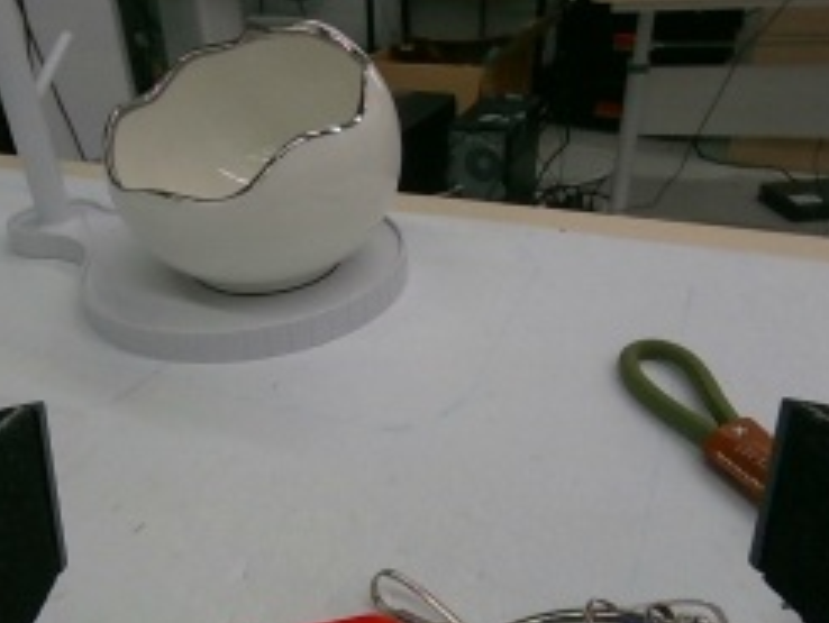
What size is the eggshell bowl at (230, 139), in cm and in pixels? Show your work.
Physical span: about 12.2 cm
Edge pixels: (148, 248), (377, 70)
Span in the image = sqrt((377 - 148)^2 + (248 - 70)^2) = 290 px
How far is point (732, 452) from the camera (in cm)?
23.4
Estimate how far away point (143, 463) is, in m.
0.270
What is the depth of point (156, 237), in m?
0.313
